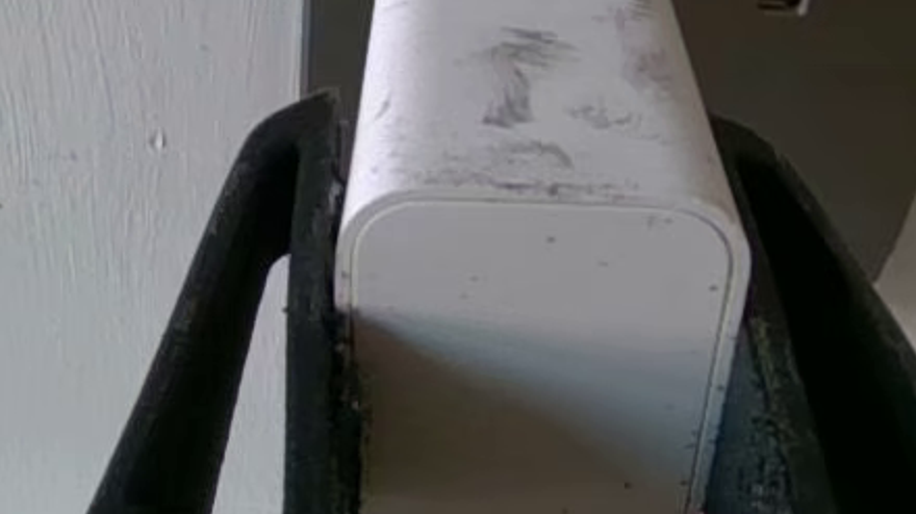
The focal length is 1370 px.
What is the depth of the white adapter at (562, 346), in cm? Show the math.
Physical size ≈ 2.8 cm
Opposite edges: (352, 346), (735, 346)
Size in the image = 735 - 352 = 383 px
Depth = focal length × physical size / size in the image = 1370 × 2.8 / 383 = 10.0 cm
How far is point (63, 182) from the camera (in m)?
0.201
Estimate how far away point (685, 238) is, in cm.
9.4
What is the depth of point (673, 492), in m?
0.106
